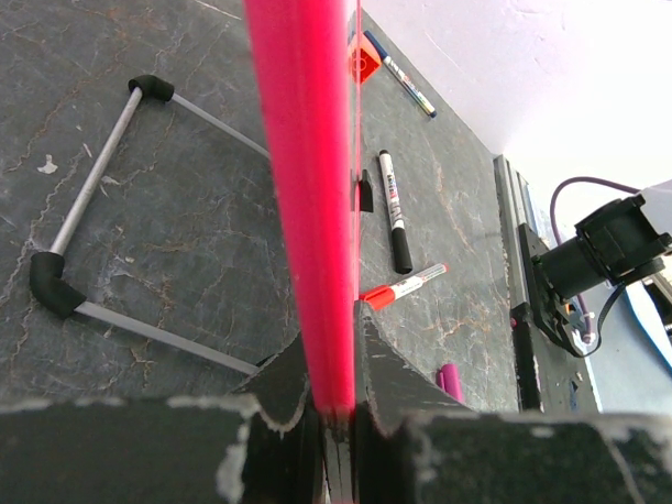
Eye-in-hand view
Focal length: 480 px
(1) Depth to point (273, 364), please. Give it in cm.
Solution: Somewhere near 9.5 cm.
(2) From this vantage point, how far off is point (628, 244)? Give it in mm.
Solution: 488 mm from the camera.
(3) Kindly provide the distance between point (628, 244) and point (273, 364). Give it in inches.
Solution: Straight line: 20.0 in.
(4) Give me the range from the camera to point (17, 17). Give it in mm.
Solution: The camera is 235 mm from point (17, 17).
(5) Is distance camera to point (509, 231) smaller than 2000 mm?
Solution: yep
